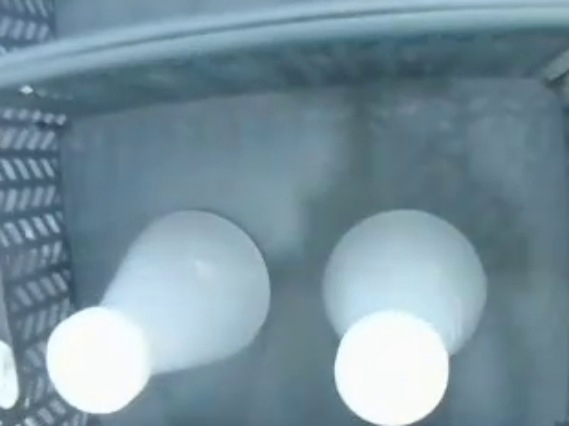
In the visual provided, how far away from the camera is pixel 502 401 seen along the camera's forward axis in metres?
0.342

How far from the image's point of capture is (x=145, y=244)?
31.9cm

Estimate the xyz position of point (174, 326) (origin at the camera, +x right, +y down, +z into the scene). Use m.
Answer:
(-0.045, 0.046, 0.268)

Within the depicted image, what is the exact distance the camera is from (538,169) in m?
0.328

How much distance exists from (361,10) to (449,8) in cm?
3.0

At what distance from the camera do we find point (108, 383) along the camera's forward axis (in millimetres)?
232

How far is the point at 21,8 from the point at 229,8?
0.116 m

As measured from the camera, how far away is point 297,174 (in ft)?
1.154

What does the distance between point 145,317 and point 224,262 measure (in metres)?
0.074

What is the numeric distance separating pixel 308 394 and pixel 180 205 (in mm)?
127

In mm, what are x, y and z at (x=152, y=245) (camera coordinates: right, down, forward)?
(-63, 15, 313)

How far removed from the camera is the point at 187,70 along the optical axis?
10.48 inches

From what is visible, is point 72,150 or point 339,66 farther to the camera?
point 72,150

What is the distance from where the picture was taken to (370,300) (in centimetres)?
25.9

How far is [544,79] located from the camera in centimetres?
31.9

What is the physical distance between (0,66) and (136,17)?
0.124m

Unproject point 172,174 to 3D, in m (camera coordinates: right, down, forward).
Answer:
(-0.062, -0.022, 0.365)

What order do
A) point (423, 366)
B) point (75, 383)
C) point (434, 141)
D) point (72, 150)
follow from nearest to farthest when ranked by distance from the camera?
1. point (423, 366)
2. point (75, 383)
3. point (434, 141)
4. point (72, 150)

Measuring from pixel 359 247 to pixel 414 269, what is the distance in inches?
1.61

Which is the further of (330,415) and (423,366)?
(330,415)

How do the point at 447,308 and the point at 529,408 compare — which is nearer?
the point at 447,308

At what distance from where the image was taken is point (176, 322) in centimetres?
27.0

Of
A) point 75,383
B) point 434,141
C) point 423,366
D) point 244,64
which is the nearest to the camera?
point 423,366
